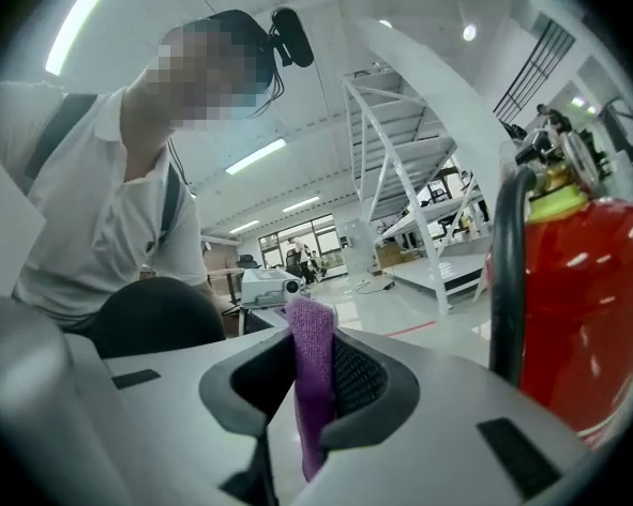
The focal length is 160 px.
What depth would a depth sensor at the camera report for the spot at column 301, row 146 in feet? A rough figure will do. Number only.
Answer: 9
How much distance separates the camera from the spot at column 313, row 173 in feet? A rough figure will do. Number only.
Answer: 13
how far is it the spot at column 318, row 175 to the spot at column 350, row 98
Measure in feet. A rough figure will do. Number only.
Answer: 10
In terms of distance from the camera, does the spot at column 337, row 304 exceed the spot at column 318, row 175? True or false?
Answer: false
For the log: distance between the spot at column 252, row 285 and the spot at column 301, row 146 in feet? A rough figure will do. Number only.
Answer: 11
Estimate depth: the spot at column 274, row 154. Measure in feet. A rough figure will do. Number only.
Answer: 9
